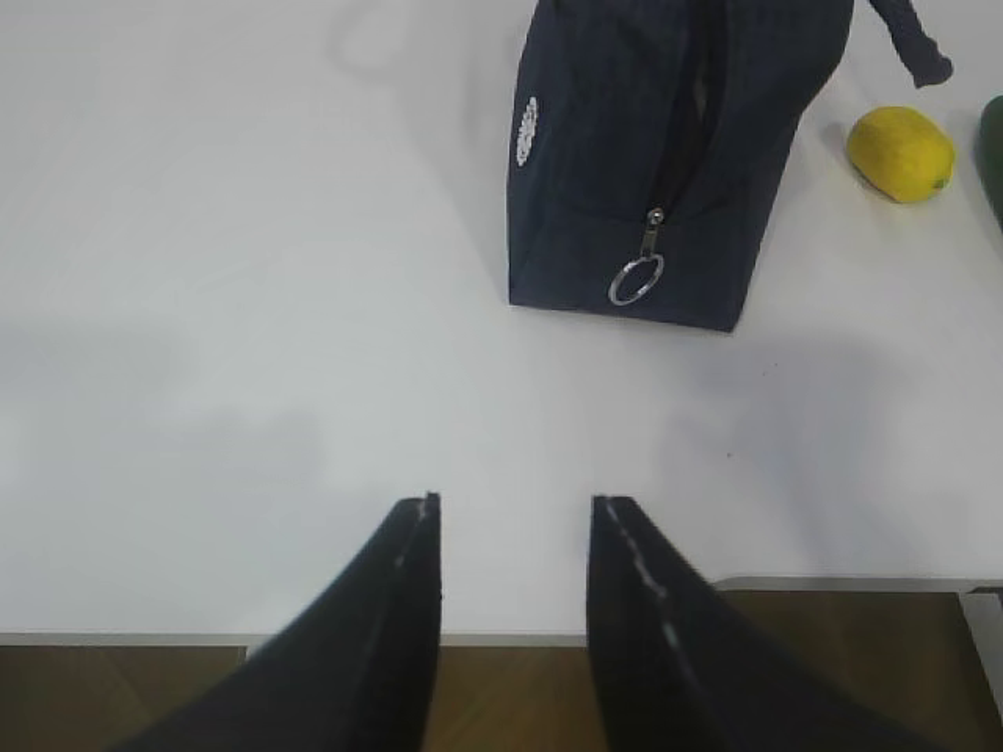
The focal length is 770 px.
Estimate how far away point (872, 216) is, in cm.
39.5
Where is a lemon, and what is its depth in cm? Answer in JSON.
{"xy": [897, 148], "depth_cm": 39.2}
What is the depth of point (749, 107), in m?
0.241
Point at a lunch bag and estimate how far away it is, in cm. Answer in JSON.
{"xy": [655, 113], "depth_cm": 24.1}
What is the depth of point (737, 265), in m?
0.308
